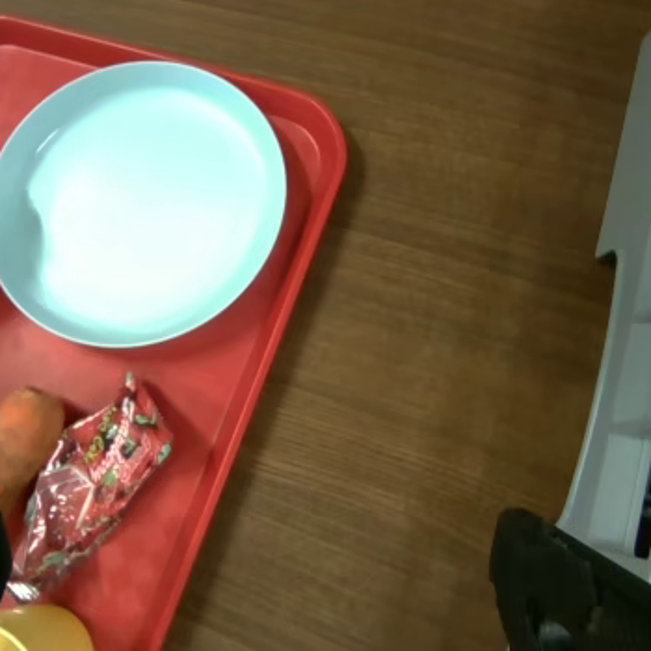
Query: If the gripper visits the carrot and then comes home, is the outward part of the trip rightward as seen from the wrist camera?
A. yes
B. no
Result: B
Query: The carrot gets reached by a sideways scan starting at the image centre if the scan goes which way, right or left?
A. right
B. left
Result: B
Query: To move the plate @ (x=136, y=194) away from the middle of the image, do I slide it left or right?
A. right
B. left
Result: B
